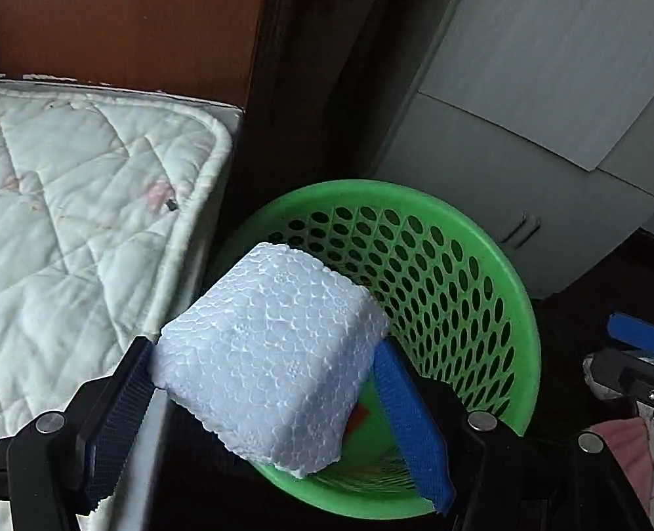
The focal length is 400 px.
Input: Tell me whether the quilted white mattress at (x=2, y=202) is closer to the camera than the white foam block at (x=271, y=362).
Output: no
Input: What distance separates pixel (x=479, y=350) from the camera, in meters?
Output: ~0.367m
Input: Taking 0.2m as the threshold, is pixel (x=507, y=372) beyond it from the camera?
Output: yes
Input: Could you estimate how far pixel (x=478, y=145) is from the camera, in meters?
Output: ~0.596m
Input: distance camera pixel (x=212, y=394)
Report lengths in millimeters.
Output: ~103mm
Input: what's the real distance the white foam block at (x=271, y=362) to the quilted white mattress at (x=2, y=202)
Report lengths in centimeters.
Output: ~21.6cm
